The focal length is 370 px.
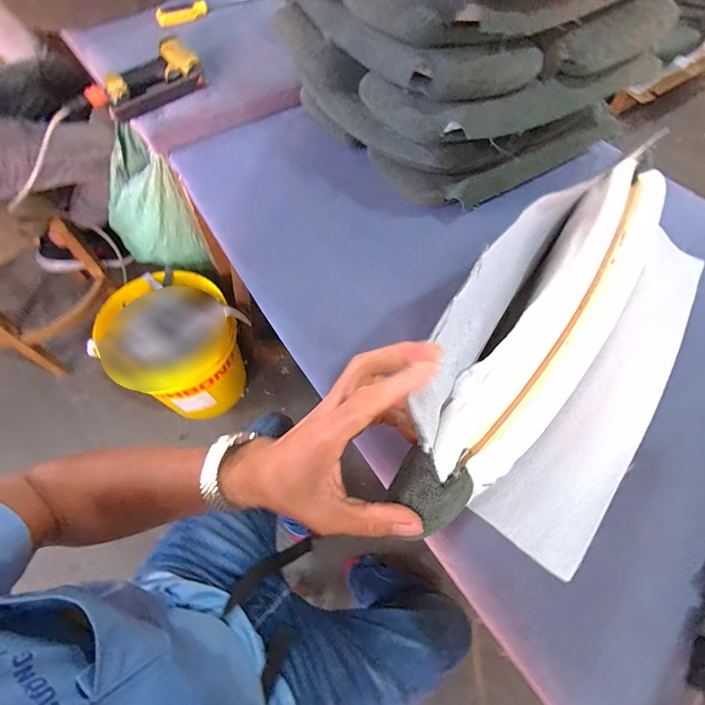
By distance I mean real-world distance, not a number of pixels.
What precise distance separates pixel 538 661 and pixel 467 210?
1.846ft

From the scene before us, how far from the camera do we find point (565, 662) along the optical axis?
354mm

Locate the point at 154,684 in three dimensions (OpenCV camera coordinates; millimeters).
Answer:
(-137, 229, 258)

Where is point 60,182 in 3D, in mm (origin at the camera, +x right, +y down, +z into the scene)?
(-722, -420, 923)

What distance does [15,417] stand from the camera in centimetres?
125.5

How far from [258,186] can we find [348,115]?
194 mm

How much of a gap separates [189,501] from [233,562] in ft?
1.059

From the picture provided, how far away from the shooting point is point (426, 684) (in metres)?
0.534

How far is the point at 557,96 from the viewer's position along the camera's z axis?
51.3 centimetres

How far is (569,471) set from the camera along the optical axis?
11.22 inches

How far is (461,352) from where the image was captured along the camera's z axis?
283 mm

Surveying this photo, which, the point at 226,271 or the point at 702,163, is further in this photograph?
the point at 702,163

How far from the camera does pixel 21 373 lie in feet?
4.171

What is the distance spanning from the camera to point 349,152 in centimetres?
65.9

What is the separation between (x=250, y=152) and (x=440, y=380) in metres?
0.630

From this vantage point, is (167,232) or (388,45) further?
(167,232)

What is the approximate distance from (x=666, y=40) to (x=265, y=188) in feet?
7.314

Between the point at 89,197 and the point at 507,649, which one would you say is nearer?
the point at 507,649

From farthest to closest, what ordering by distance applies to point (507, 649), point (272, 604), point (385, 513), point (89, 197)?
point (89, 197) → point (272, 604) → point (507, 649) → point (385, 513)

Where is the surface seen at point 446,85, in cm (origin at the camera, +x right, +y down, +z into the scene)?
(10.9, -31.1, 43.4)

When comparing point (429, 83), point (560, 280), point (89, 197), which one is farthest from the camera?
point (89, 197)

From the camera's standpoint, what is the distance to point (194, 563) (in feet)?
1.793
